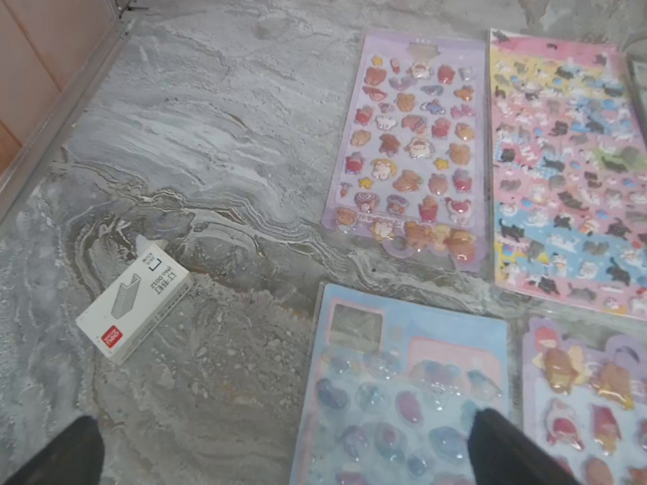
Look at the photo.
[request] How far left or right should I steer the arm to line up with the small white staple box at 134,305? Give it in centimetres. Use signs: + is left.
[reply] 8.1
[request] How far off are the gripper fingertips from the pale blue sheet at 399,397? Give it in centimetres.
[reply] 10.5
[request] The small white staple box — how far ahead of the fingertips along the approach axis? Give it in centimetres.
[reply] 9.6
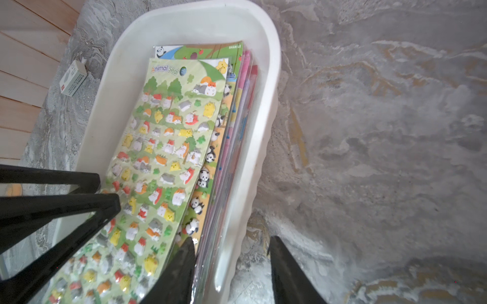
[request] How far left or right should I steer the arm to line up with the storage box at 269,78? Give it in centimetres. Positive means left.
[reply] -1.9
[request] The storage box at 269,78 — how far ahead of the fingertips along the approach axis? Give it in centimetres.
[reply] 4.4
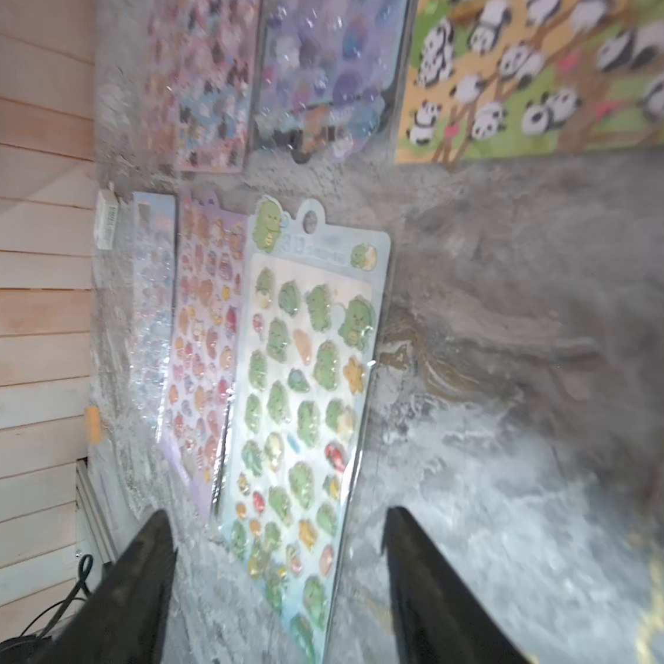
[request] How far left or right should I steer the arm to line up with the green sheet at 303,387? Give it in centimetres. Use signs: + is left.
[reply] -0.8
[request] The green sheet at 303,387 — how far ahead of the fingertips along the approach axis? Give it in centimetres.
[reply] 8.8
